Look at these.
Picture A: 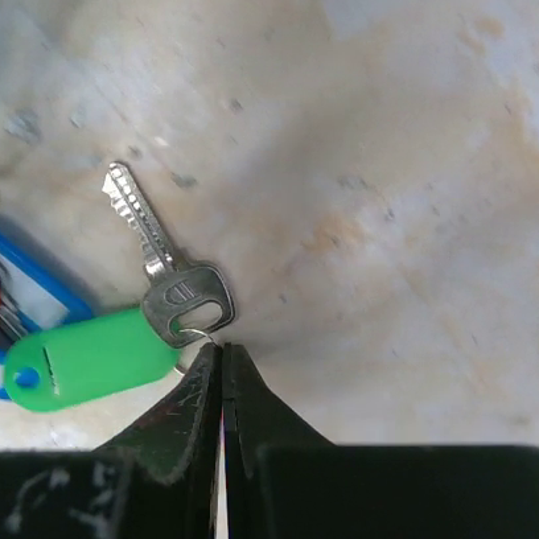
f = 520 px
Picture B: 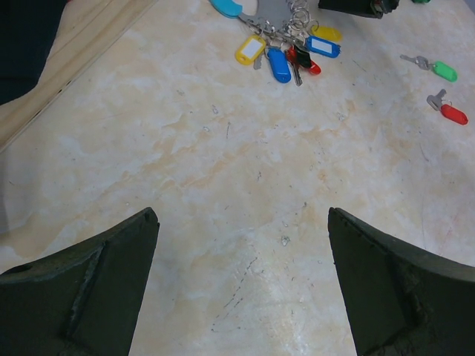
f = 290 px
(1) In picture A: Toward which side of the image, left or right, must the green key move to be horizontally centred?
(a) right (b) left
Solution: a
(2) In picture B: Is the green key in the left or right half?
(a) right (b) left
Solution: a
